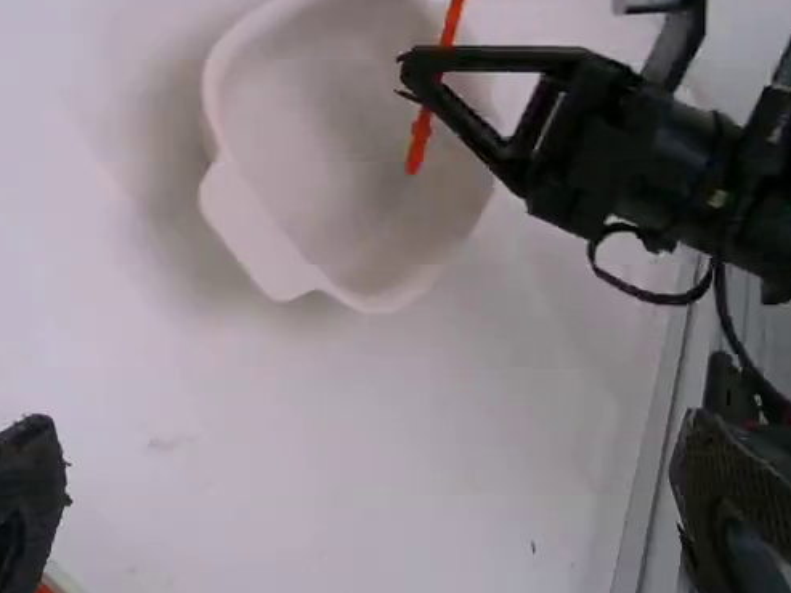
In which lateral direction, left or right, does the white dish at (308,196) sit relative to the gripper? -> Left, judging by the image.
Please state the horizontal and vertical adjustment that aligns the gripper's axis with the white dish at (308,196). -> The gripper should go 2.9cm left and 5.5cm down.
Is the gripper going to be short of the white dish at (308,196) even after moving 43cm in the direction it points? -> no
